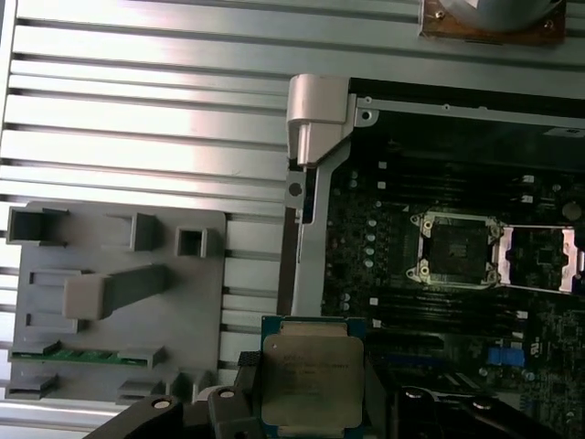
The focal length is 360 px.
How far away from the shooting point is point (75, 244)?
0.387m

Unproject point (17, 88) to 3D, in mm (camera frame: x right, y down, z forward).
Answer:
(-308, -152, 405)

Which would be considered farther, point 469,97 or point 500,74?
point 500,74

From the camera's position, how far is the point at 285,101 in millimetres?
402

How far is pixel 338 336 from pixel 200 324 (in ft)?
0.874

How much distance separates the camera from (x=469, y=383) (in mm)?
314

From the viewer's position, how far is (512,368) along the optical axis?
14.46 inches

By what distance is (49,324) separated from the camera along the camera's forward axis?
37.3cm

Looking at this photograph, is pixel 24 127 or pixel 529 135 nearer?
pixel 529 135

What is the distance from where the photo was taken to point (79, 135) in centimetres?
40.1

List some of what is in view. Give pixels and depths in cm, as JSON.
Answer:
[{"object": "cpu", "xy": [311, 374], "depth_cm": 15.1}]

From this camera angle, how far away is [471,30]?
0.396 meters

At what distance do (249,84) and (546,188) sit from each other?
334mm

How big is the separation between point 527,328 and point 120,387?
0.420m

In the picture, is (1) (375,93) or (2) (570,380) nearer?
(1) (375,93)

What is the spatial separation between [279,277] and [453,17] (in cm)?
34.3

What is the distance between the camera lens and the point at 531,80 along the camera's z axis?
0.404m

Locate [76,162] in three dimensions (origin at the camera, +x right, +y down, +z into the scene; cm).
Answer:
(-23.8, -6.8, 39.9)
